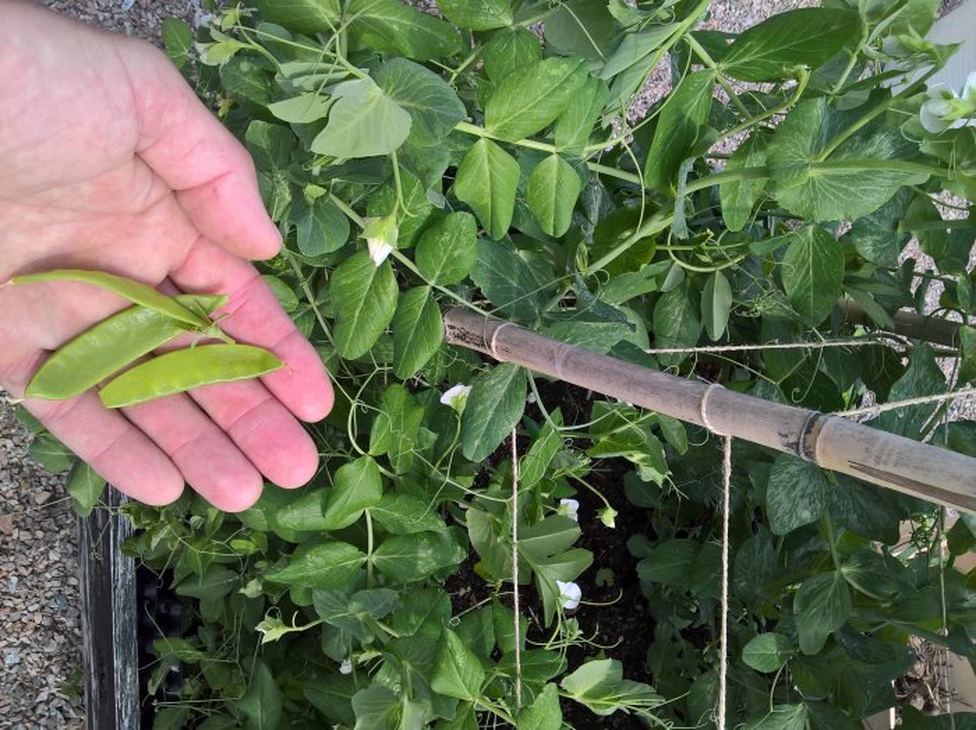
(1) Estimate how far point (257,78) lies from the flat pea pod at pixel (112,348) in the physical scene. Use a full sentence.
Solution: The segment joining the flat pea pod at pixel (112,348) and point (257,78) has a length of 10 centimetres.
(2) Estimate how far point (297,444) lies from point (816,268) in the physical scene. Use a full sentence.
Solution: The segment joining point (816,268) and point (297,444) has a length of 18 centimetres.
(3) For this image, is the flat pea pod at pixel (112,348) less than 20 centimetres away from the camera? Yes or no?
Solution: No
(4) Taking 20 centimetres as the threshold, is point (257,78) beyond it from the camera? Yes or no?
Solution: Yes
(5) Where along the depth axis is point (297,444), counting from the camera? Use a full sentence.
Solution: The picture puts point (297,444) at a depth of 45 centimetres.
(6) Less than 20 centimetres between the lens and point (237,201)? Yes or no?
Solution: No
